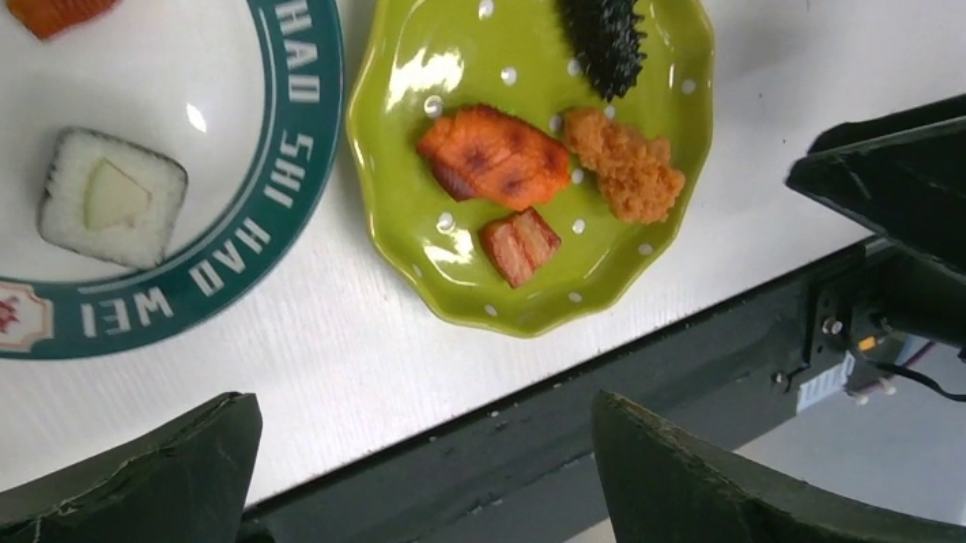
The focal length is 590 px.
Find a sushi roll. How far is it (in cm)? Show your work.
Position in the image: (117, 184)
Edges: (95, 258), (128, 142)
Size in pixels = sqrt((128 - 95)^2 + (258 - 142)^2) = 121 px
True size: about 4.1 cm
Distance = focal length * true size / size in pixels = 590 * 4.1 / 121 = 20.0 cm
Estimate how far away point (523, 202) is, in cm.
27.1
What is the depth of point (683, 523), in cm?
9.5
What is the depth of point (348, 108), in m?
0.23
